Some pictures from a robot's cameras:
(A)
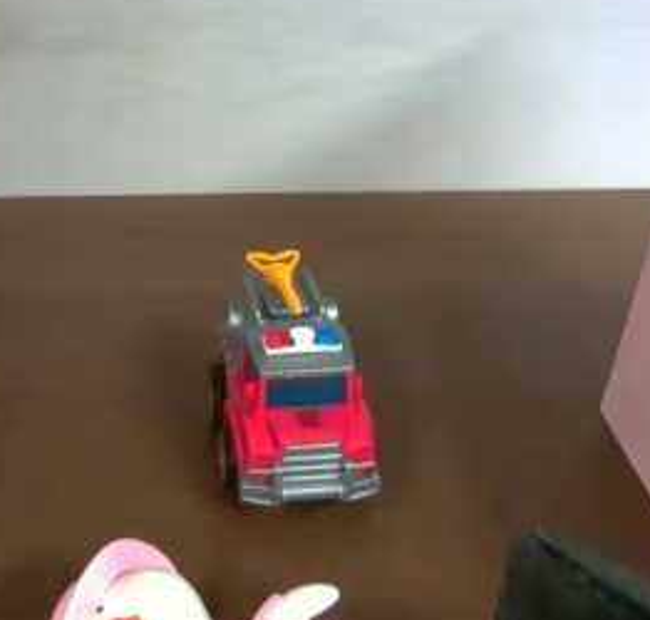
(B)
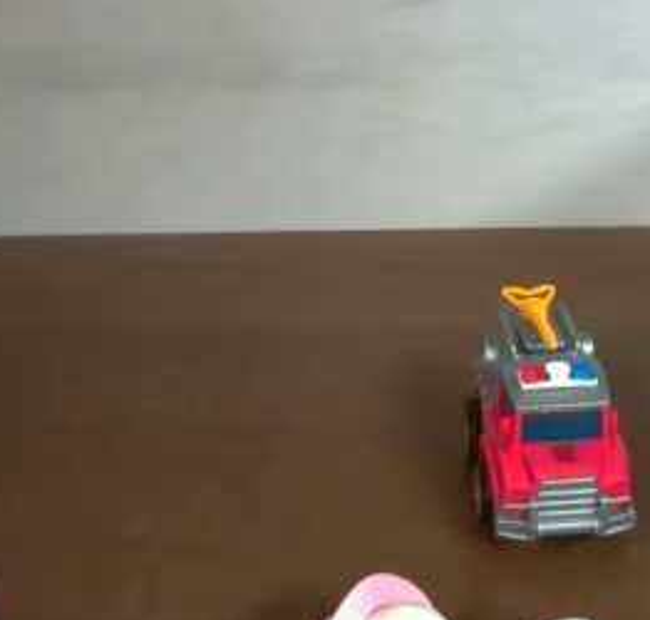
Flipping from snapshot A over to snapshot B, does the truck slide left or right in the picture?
right
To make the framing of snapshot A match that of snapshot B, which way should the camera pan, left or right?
left
